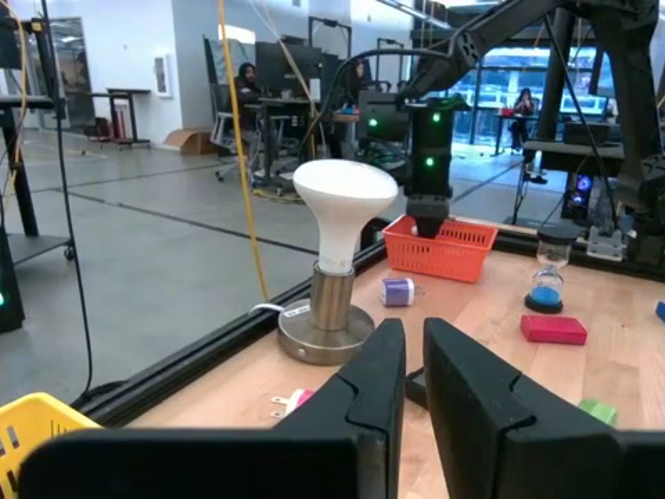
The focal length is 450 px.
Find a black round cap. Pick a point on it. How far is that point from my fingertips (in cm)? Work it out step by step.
Where the fingertips would meet: pixel (410, 333), depth ~ 11.0 cm
Black round cap: pixel (557, 234), depth ~ 52.3 cm
Forward = object depth - fingertip depth = 52.3 - 11.0 = 41.3 cm
Right of the fingertips ~ 21.0 cm
Down from the fingertips ~ -4.3 cm
Total distance = sqrt(forward**2 + right**2 + down**2) = sqrt(41.3**2 + 21.0**2 + (-4.3)**2) = 46.5 cm
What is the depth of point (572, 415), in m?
0.061
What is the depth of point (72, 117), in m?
5.781
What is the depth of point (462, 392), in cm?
7.6
